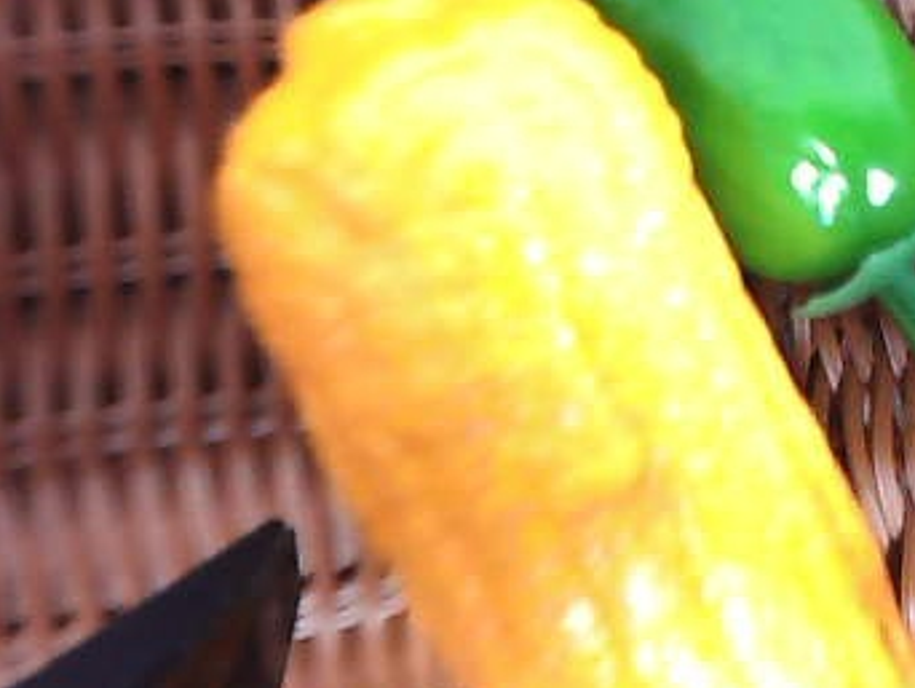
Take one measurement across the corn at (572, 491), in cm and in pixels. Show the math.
Physical span ≈ 4.4 cm
Edge pixels: (396, 575), (792, 388)
Apparent span = √((792 - 396)² + (575 - 388)²) = 438 px
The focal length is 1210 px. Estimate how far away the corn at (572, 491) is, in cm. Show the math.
Distance from the camera = focal length · physical span / apparent span = 1210 · 4.4 / 438 = 12.2 cm
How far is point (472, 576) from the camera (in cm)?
11.6
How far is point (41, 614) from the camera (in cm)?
14.7
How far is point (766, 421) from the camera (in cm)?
11.9
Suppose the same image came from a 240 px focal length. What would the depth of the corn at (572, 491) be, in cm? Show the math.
Distance from the camera = focal length · physical span / apparent span = 240 · 4.4 / 438 = 2.4 cm
